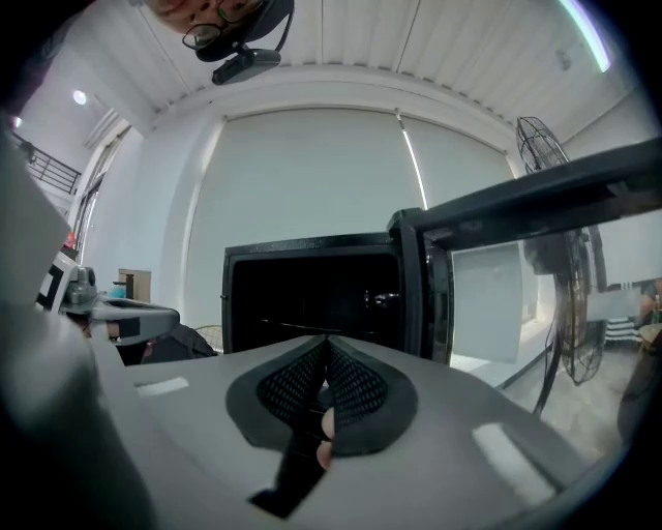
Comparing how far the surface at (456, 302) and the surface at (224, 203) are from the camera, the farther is the surface at (224, 203).
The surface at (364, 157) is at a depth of 104.9 centimetres.
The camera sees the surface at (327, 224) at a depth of 96.3 centimetres.
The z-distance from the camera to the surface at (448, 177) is 104.6 centimetres.
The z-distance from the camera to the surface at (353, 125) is 110.5 centimetres.
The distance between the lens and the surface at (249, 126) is 109.4 centimetres.
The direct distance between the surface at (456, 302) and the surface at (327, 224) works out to 89.2 centimetres.
